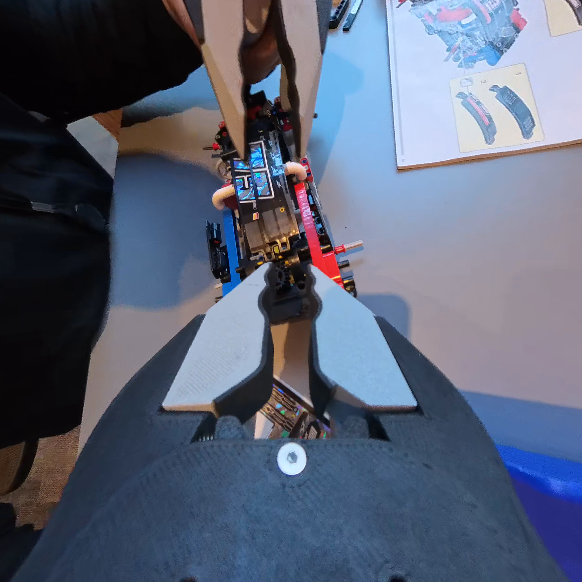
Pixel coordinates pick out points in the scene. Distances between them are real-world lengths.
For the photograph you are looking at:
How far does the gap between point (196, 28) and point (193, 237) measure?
6.51 inches

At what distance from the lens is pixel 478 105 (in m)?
0.216

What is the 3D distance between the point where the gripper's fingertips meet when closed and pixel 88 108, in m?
0.380

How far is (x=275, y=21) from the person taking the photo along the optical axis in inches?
6.52

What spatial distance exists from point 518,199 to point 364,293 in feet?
0.452

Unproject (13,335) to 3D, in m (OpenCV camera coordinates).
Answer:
(-0.239, 0.038, 0.210)

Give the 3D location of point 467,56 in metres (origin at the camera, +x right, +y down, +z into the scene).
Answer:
(0.167, -0.222, 0.231)

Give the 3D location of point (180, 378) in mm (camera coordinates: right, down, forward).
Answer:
(-32, 25, 70)

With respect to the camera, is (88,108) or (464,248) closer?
(464,248)

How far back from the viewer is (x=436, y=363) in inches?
6.97

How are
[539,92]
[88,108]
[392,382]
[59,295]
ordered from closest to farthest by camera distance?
[392,382] < [539,92] < [59,295] < [88,108]

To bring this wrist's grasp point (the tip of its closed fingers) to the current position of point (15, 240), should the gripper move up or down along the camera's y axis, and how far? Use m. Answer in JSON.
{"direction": "up", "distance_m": 0.032}

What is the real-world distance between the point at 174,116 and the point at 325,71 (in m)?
0.206

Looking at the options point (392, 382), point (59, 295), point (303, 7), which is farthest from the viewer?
point (59, 295)

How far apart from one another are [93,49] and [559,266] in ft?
1.554

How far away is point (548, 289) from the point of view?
6.69 inches

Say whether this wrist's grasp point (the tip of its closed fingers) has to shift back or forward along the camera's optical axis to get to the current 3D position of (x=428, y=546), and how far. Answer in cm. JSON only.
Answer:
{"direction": "back", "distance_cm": 11.3}

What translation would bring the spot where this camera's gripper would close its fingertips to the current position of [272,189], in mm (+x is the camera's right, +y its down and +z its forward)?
(-12, -56, 15)

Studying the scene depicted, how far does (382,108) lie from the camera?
24.5 cm

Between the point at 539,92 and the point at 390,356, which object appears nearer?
the point at 390,356

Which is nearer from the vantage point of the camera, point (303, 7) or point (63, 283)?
point (303, 7)

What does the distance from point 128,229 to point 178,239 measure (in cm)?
8.1

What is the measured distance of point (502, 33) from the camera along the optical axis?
22.6cm

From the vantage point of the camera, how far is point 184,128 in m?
0.321

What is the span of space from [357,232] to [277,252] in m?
0.091

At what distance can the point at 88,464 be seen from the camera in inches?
2.05

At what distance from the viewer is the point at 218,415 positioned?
0.063 m
